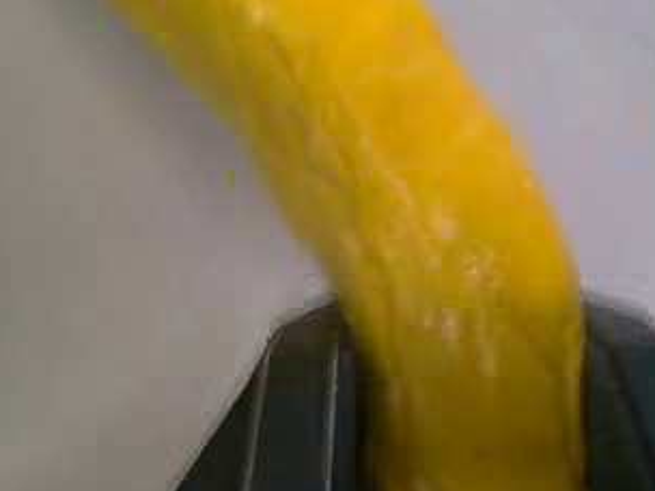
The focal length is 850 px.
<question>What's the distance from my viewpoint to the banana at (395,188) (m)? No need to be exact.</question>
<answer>Its depth is about 0.07 m.</answer>
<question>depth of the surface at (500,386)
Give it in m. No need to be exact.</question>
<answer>0.07 m, roughly.</answer>
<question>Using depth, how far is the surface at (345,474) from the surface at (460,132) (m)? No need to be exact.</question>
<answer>Somewhere around 0.03 m.</answer>
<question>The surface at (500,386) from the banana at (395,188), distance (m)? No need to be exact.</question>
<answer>Just about 0.02 m.</answer>
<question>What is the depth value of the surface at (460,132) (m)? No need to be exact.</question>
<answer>0.08 m or so.</answer>
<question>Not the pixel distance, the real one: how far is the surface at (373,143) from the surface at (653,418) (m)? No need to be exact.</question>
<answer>I'd say 0.03 m.</answer>
